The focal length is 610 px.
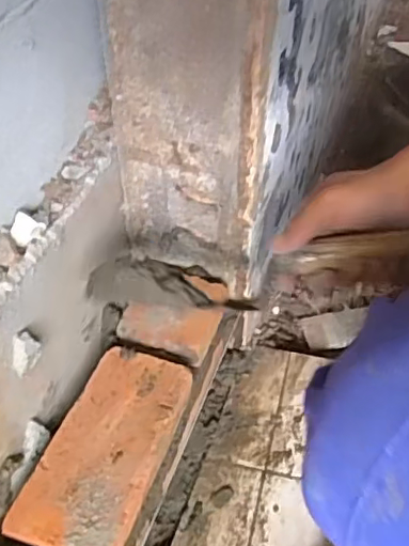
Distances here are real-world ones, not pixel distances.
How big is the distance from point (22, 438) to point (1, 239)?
17.5 centimetres

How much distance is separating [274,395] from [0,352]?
34.6 cm

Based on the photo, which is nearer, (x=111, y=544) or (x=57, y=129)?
(x=111, y=544)

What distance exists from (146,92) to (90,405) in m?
0.285

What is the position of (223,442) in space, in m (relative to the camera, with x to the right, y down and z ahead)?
(0.023, 0.189, 0.674)

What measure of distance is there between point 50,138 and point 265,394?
0.379 metres

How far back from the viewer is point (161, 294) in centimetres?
48.7

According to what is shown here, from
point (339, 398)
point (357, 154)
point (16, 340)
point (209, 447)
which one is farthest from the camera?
point (357, 154)

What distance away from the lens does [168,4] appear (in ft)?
1.562

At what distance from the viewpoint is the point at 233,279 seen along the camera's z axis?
672 mm

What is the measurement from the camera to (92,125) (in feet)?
1.886

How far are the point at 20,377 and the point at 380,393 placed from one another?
35.6 centimetres

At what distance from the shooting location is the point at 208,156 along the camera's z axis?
22.20 inches

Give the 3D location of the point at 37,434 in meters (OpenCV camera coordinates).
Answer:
(-0.145, 0.142, 0.546)

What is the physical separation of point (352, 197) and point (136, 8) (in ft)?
0.750

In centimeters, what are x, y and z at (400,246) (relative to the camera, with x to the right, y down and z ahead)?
(16.3, -2.2, 48.8)

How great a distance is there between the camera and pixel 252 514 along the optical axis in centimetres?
61.8

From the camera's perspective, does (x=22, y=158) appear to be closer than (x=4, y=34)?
No

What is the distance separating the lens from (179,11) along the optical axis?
476mm

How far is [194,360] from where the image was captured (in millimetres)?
609

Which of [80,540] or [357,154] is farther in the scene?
[357,154]

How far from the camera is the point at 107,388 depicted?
57.3cm

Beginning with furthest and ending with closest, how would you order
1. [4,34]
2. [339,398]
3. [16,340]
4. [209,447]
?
[209,447], [16,340], [4,34], [339,398]
